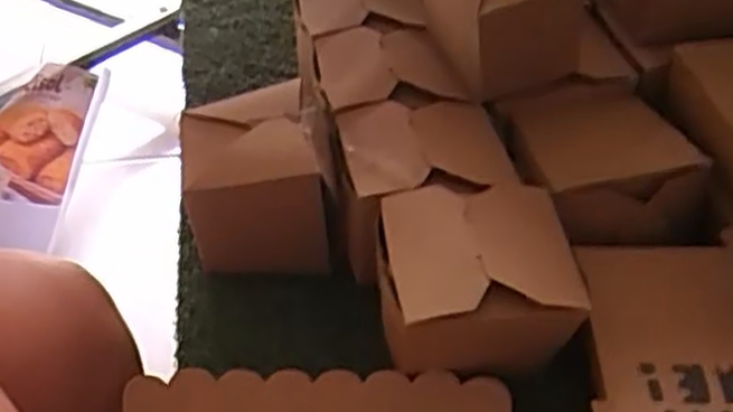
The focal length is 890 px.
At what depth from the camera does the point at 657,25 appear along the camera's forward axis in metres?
0.616

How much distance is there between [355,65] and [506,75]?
0.100m

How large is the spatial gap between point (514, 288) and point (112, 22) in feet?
3.516

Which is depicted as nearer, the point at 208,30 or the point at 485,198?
the point at 485,198

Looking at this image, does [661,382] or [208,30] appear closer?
[661,382]

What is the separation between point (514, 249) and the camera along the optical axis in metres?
0.481

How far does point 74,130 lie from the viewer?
3.967 feet

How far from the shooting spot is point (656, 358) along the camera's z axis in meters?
0.491

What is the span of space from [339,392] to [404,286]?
2.88 inches

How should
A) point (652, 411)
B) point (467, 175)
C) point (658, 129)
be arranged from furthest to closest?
1. point (658, 129)
2. point (467, 175)
3. point (652, 411)

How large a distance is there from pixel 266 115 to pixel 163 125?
943 mm

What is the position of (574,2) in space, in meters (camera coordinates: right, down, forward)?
(0.119, -0.119, 0.525)

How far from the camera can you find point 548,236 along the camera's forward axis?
49.0cm

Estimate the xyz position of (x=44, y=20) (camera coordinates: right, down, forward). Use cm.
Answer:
(-55.0, -31.6, 143.8)

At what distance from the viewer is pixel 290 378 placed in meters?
0.497

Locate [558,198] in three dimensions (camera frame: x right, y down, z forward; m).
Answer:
(0.109, -0.006, 0.529)

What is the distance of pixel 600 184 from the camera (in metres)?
0.538

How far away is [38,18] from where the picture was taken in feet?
4.740

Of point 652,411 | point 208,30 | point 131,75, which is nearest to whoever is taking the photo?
point 652,411

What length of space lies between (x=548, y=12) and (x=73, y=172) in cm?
83.8

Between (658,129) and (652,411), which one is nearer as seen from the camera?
(652,411)

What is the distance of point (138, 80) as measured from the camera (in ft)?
4.519

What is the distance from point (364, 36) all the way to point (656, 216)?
217 millimetres
